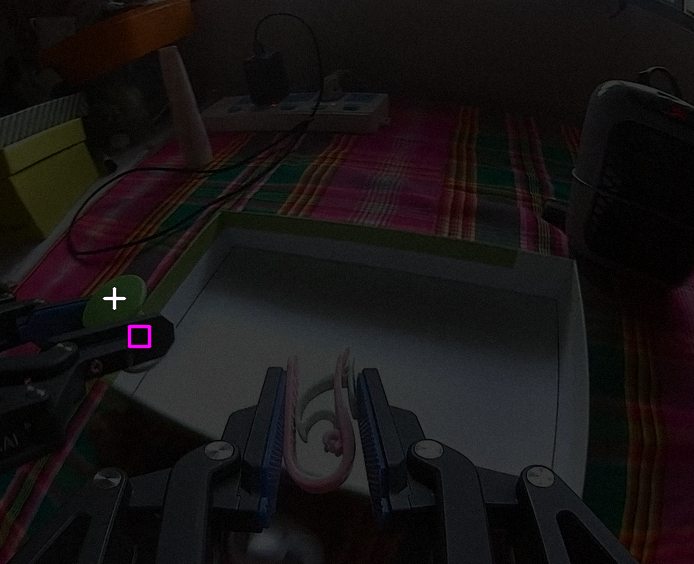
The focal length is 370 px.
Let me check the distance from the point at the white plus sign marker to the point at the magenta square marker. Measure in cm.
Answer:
2.5 centimeters
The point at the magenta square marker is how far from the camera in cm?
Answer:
12.3 centimeters
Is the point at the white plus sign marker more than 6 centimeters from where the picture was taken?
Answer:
yep
